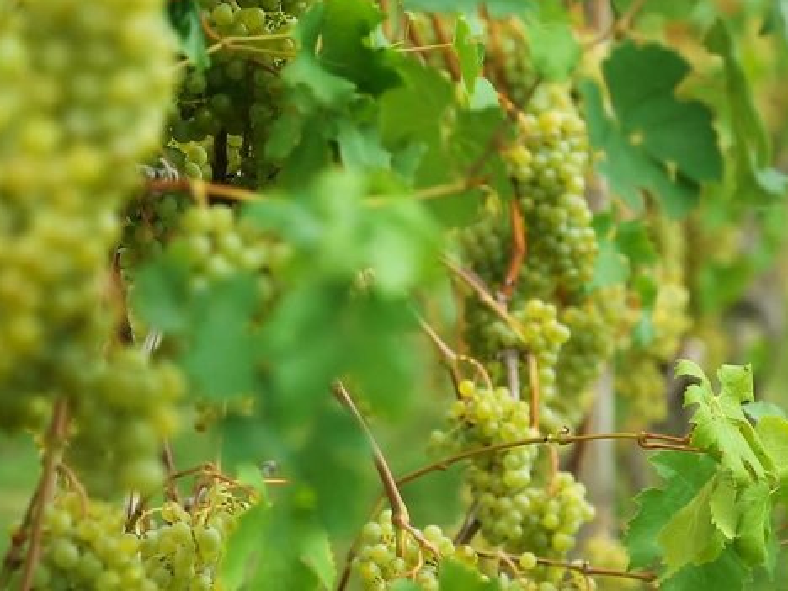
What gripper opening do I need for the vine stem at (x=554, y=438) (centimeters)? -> Probably around 0.4 cm.
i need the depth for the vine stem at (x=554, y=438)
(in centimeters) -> Maybe 157.0 cm.
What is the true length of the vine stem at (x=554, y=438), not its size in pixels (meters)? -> 0.192 m.
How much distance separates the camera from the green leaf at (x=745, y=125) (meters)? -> 1.880 m.
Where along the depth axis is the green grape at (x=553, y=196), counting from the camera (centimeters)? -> The camera is 180.2 cm from the green grape at (x=553, y=196).
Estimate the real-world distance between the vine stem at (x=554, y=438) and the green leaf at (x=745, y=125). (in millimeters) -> Straight line: 424 mm.
